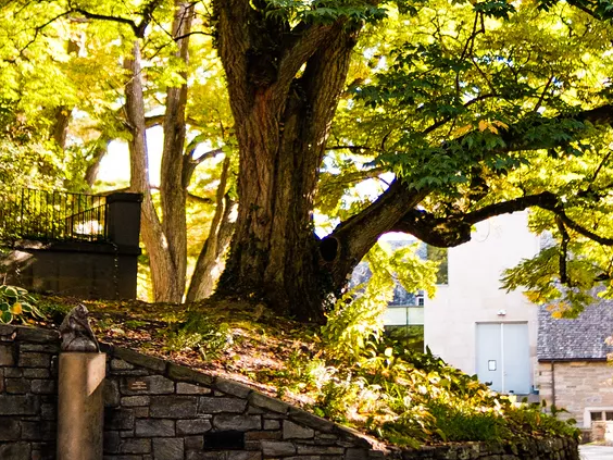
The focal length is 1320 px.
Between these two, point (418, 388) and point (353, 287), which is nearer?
point (418, 388)

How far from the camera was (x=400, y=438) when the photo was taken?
483 inches

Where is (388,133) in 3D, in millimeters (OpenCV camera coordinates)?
(1032, -1213, 16548)

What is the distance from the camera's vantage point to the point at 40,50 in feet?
67.2

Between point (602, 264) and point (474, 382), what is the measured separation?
6.50 m

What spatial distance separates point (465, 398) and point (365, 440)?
426 cm

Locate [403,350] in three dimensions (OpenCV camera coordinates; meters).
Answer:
(1.25, 1.55, 16.93)

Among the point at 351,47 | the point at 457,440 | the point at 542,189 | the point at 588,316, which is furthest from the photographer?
the point at 588,316

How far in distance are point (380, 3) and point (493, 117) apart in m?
1.65

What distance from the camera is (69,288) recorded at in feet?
63.4

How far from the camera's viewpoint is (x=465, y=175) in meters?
13.7

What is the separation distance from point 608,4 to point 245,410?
4712mm

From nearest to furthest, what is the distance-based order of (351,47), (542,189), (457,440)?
1. (457,440)
2. (351,47)
3. (542,189)

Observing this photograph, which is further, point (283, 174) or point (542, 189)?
point (542, 189)

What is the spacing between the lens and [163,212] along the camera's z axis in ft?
79.9

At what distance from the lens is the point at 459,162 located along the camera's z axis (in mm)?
13680

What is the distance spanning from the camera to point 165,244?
78.5 ft

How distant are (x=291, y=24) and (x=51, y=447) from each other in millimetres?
5818

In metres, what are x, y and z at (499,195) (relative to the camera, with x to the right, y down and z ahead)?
(2.88, -0.52, 19.63)

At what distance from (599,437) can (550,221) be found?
2377cm

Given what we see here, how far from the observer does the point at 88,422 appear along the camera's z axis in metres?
11.4

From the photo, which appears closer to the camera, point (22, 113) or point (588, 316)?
point (22, 113)

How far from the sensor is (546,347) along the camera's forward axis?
45.9 m
